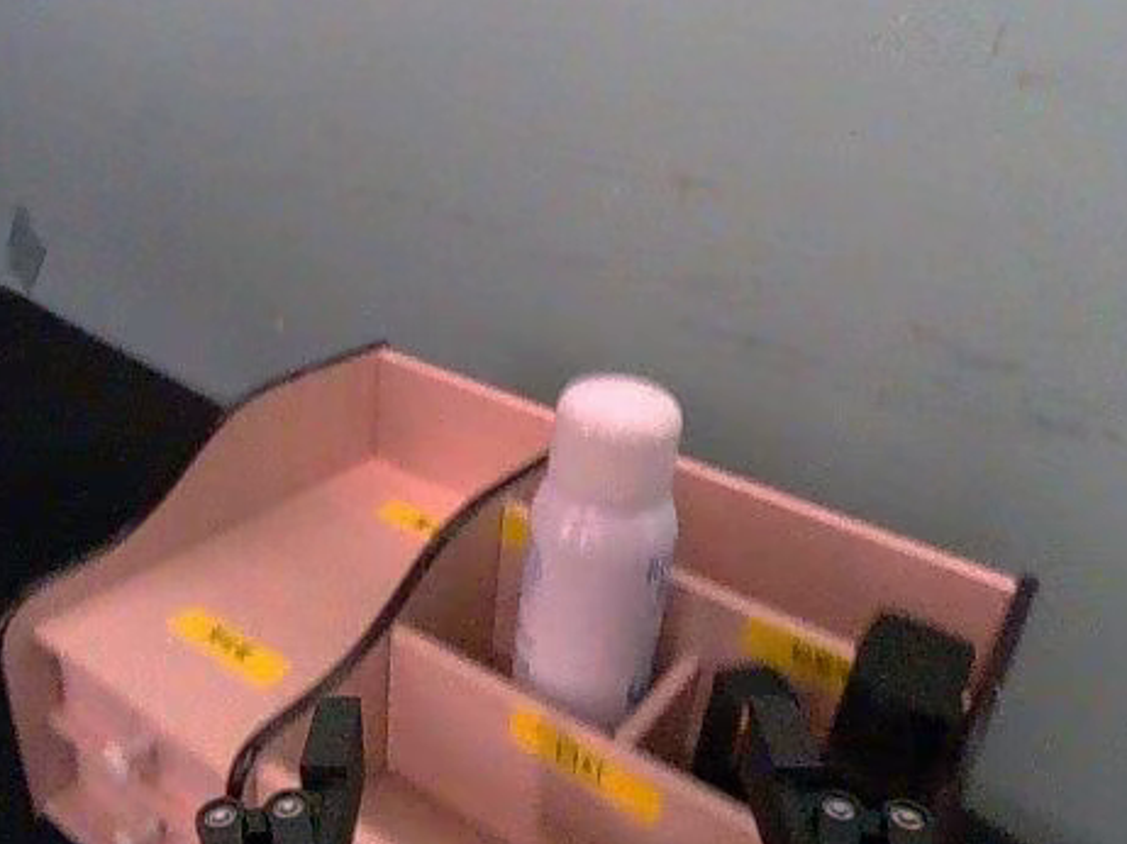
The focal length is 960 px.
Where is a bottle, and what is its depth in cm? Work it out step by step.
Position in the image: (601, 520)
Edge pixels: (533, 536), (672, 562)
Size in pixels = √((672 - 533)² + (562 - 536)²) = 141 px
Actual size ≈ 4.1 cm
Depth = focal length × actual size / size in pixels = 960 × 4.1 / 141 = 27.9 cm
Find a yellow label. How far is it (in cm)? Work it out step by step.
Position in the image: (530, 728)
Edge pixels: (510, 719), (659, 813)
Size in pixels = √((659 - 510)² + (813 - 719)²) = 176 px
Actual size ≈ 5.0 cm
Depth = focal length × actual size / size in pixels = 960 × 5.0 / 176 = 27.3 cm
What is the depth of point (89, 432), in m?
0.63
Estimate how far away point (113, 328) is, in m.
0.77
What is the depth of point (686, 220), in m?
0.41
